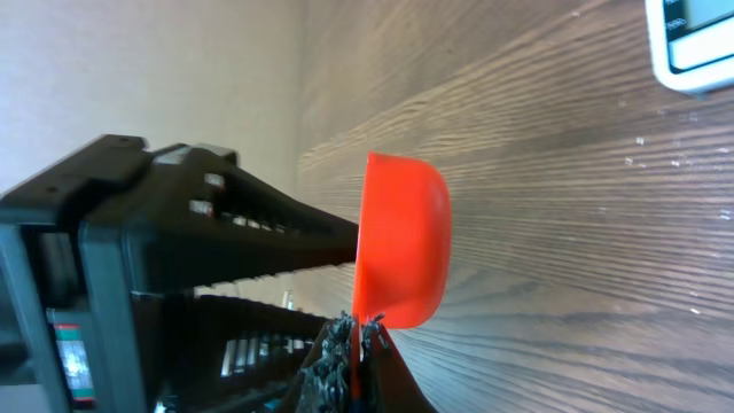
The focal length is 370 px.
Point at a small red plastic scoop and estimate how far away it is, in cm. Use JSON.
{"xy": [404, 250], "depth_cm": 11.2}
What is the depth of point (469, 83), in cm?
30.3
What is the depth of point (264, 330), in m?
0.159
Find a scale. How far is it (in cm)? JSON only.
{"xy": [689, 23], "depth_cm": 15.2}
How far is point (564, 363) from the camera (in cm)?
21.4
